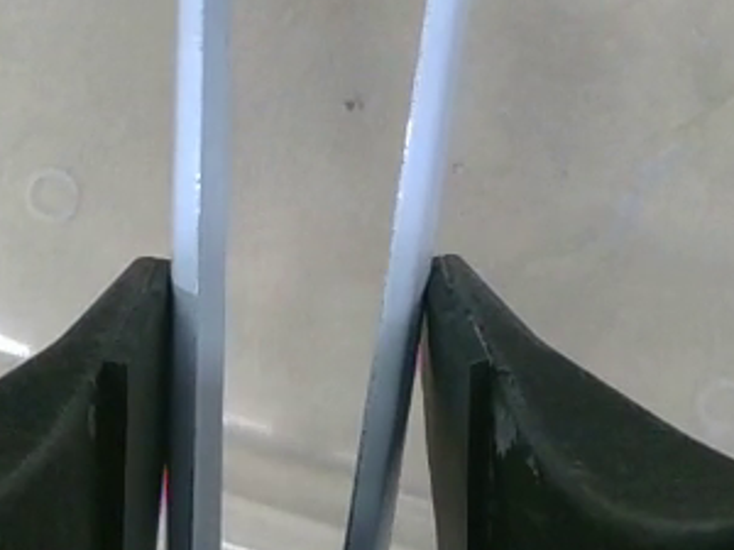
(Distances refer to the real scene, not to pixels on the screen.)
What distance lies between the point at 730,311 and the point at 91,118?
13.4 cm

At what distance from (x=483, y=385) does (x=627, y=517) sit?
0.041 m

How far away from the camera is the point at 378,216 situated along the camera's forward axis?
0.698 feet

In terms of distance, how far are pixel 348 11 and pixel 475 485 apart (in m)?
0.127

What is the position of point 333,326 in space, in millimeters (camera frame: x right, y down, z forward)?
(-7, 10, 218)

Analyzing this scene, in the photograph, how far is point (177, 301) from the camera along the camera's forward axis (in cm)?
13.2

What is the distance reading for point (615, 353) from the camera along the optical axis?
0.721ft

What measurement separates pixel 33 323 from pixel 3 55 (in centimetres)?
5.5

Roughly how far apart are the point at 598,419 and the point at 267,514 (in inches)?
5.80

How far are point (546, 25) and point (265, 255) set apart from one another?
72 millimetres

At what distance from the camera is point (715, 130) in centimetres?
20.9

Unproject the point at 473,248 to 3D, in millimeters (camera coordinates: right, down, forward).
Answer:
(21, -6, 214)

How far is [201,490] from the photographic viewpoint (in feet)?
0.423

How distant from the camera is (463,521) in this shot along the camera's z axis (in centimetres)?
10.7

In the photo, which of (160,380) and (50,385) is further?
(160,380)

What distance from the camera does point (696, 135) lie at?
0.210 meters

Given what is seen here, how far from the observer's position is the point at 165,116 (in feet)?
0.679

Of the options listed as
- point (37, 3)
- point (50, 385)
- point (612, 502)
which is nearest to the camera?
point (612, 502)

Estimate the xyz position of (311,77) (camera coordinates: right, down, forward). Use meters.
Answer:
(-0.011, -0.039, 0.206)

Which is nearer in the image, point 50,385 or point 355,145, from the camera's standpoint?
point 50,385

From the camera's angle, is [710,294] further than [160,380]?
Yes

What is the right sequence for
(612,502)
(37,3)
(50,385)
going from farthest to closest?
(37,3)
(50,385)
(612,502)

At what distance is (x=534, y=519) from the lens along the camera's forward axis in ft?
0.248
